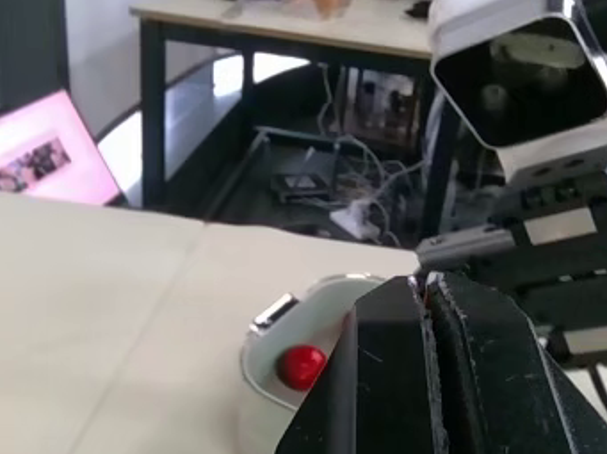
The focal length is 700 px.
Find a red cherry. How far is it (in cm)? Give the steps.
Location: (303, 362)
Edge pixels: (287, 385), (312, 347)
Apparent span = √((312 - 287)² + (385 - 347)²) = 45 px
Real span ≈ 2.7 cm
Distance from the camera = focal length × real span / apparent span = 700 × 2.7 / 45 = 42.0 cm
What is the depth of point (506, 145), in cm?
21.0
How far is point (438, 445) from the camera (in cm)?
6.3
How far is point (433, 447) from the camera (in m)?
0.062
